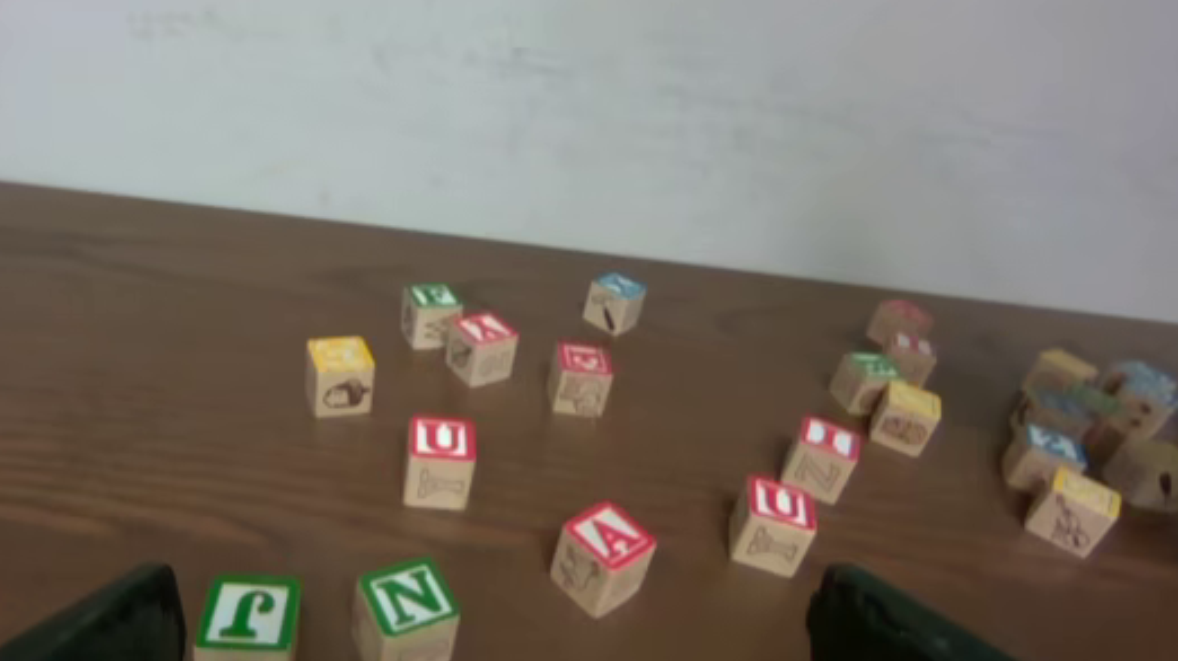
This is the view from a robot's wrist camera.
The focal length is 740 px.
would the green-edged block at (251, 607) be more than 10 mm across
yes

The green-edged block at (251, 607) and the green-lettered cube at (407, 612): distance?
52 mm

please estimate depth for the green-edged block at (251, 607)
246 mm

